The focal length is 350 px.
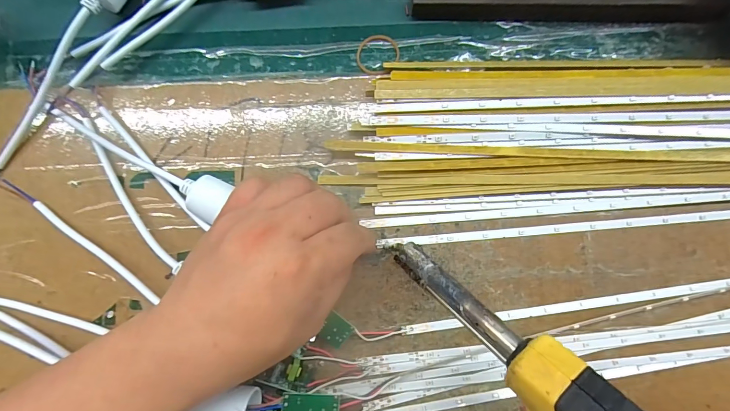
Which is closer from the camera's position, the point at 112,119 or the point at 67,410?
the point at 67,410

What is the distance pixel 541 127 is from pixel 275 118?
18.8 cm

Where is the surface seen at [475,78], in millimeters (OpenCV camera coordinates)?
(76, -87, 242)

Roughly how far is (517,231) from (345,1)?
0.215 meters

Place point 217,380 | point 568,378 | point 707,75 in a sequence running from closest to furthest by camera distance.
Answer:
point 568,378
point 217,380
point 707,75

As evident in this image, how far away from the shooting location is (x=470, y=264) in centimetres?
25.1

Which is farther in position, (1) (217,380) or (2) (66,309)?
(2) (66,309)

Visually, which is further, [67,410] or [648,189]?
[648,189]

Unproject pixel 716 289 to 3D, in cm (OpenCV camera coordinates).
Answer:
(23.7, 5.7, 23.8)

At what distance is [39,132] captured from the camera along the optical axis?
257 millimetres

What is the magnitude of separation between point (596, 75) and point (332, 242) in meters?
0.214

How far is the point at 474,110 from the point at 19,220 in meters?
0.338

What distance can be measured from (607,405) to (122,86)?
0.348 metres

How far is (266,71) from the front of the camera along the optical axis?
0.868ft

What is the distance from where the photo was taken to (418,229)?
0.828 ft

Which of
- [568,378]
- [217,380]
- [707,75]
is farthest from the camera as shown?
[707,75]

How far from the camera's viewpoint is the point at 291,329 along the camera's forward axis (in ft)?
0.574

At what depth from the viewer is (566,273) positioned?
249 mm

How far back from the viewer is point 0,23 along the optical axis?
0.272 meters

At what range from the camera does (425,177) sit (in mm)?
247

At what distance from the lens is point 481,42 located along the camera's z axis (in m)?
0.264

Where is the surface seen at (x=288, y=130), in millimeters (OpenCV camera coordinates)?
(-56, -55, 259)

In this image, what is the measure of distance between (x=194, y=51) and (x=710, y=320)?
0.413 meters
